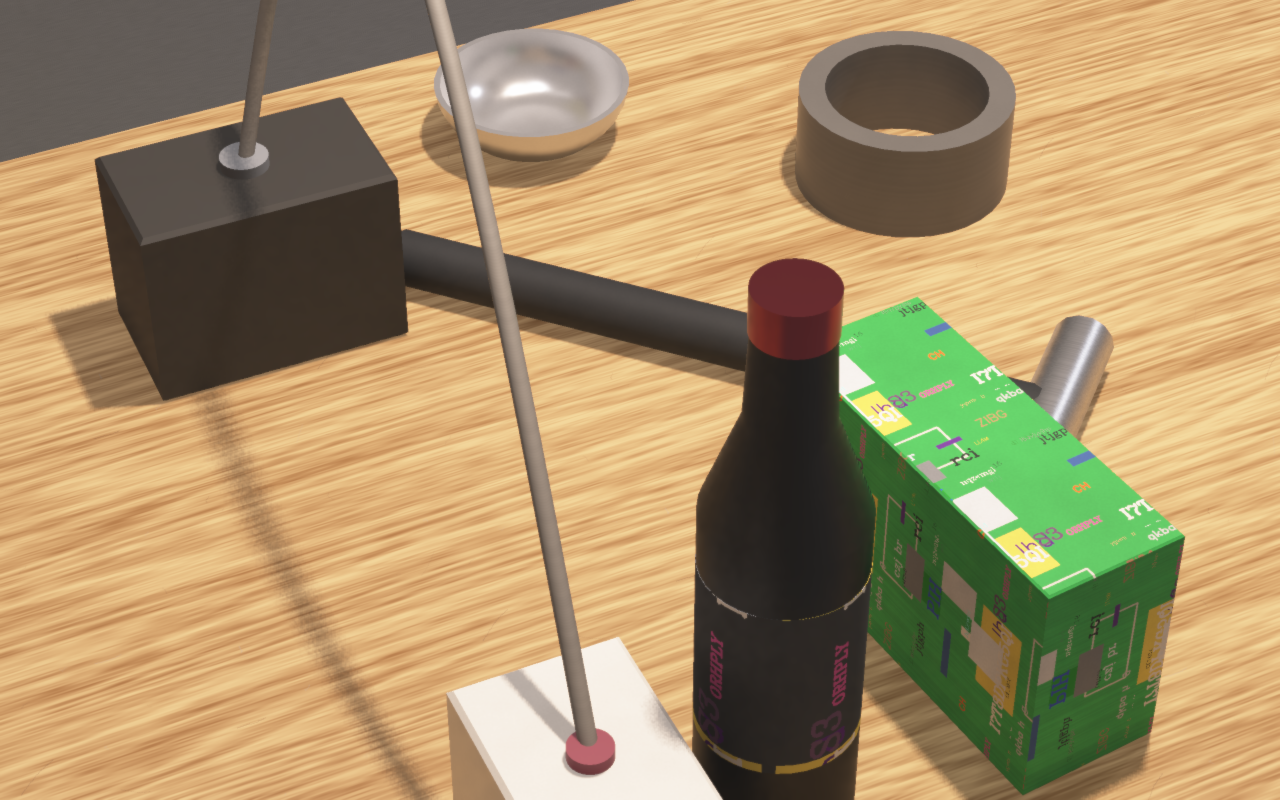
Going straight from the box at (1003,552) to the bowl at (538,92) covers 0.473 m.
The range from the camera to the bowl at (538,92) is 1.339 m.
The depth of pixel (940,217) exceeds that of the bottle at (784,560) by 0.364 m.
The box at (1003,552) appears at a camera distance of 0.950 m.
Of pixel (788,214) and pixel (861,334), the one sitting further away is pixel (788,214).
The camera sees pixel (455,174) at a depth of 1.297 m.
